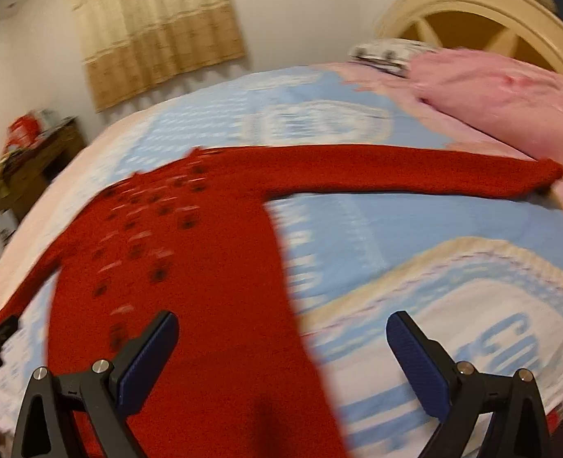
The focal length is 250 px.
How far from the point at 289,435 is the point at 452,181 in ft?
0.935

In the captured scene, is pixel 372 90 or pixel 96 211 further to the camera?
pixel 372 90

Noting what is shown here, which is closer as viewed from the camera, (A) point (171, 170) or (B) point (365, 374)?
(B) point (365, 374)

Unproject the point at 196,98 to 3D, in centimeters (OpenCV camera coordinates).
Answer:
(-35.1, -54.3, 90.5)

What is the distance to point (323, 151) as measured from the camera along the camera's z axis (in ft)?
1.076

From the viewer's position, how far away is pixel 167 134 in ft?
2.061

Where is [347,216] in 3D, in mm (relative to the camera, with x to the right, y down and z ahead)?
(62, -12, 233)

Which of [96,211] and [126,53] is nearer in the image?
[96,211]

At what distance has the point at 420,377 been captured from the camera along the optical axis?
0.223ft

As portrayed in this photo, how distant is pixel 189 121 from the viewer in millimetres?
665

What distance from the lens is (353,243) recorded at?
0.206 meters

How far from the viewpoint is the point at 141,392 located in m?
0.063

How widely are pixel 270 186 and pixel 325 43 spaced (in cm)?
220.2

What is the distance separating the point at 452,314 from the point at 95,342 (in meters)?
0.327

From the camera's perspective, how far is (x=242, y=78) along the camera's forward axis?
1.067 metres

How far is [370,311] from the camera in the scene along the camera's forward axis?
15.8 centimetres

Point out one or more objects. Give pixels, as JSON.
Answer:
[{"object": "pink pillow", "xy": [516, 102]}]

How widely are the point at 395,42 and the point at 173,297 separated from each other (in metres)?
1.183
